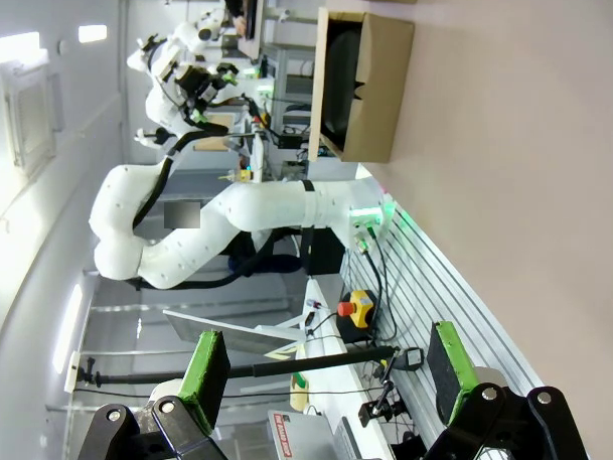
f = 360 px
<question>In terms of distance to the camera, which is greater: the point at (175, 210) or the box @ (371, 89)?</question>
<answer>The point at (175, 210).</answer>
<question>is the point at (270, 105) further away than 100 inches from cam</question>
<answer>No.</answer>
<question>For this image, determine the depth of the point at (527, 67).</question>
<answer>Approximately 11.9 inches.</answer>
